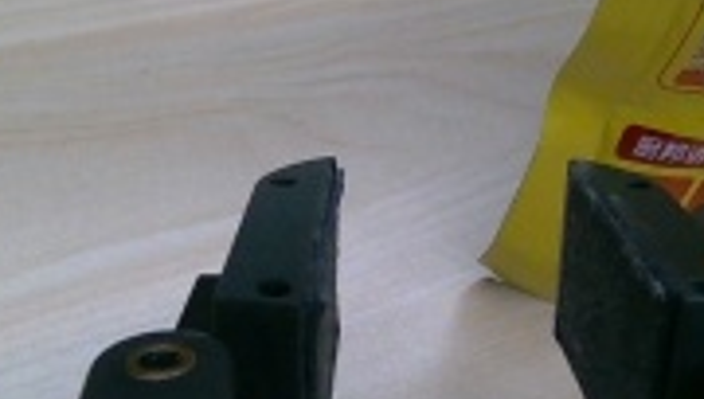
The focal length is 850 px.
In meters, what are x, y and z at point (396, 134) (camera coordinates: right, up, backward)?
(0.011, 0.015, -0.200)

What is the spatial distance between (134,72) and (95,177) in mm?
32

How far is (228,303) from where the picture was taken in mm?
80

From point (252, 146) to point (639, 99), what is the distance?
0.089 m

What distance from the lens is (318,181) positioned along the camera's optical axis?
4.13 inches

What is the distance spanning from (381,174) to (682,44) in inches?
3.25

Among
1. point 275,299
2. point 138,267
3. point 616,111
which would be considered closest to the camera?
point 275,299

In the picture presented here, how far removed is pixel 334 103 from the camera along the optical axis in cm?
20.4

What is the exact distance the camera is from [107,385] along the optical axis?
0.234ft

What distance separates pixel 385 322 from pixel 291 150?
47 millimetres

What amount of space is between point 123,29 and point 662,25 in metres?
0.134

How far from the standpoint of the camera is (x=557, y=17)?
235 mm

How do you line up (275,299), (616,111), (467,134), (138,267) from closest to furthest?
(275,299) → (616,111) → (138,267) → (467,134)

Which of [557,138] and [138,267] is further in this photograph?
[138,267]

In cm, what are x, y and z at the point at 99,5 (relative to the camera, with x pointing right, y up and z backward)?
(-6.1, 4.7, -21.3)

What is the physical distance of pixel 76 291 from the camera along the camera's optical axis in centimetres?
16.5

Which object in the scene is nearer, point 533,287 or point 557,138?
point 557,138

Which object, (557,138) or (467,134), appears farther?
(467,134)

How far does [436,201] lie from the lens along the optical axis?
19.0 cm

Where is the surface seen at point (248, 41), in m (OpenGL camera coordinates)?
(-0.025, 0.039, -0.212)

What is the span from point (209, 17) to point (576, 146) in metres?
0.110

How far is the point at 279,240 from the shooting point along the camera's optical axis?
0.300 feet

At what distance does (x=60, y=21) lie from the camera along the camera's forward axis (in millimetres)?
208
